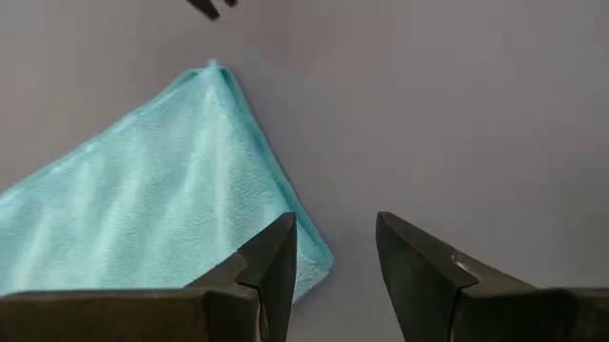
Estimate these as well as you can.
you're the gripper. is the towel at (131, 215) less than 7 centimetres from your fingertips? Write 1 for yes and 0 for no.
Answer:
0
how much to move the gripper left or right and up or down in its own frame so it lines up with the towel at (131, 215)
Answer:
left by 11.0 centimetres and down by 2.6 centimetres
